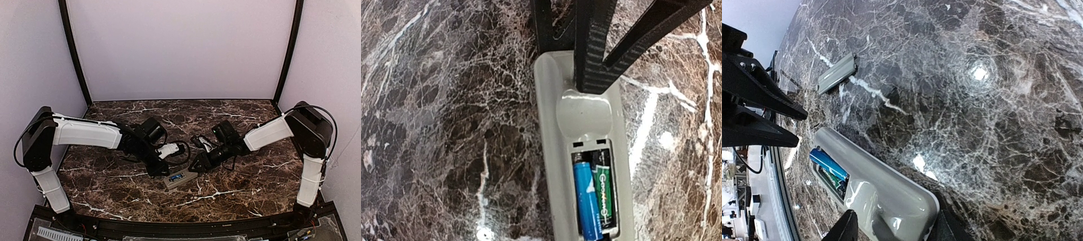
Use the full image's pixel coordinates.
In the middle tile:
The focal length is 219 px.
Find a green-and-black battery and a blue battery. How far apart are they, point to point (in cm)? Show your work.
Green-and-black battery: at (603, 190), depth ≈ 11.6 cm
Blue battery: at (588, 199), depth ≈ 11.3 cm
Difference across the image ≈ 1.0 cm
Depth difference = 11.6 - 11.3 = 0.3 cm
Straight-line distance = √(difference across the image² + depth difference²) = √(1.0² + 0.3²) = 1.0 cm
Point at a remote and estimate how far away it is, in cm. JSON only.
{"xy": [555, 151], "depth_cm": 11.6}
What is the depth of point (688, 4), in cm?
6.8
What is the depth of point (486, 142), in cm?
13.0
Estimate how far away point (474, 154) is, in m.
0.129
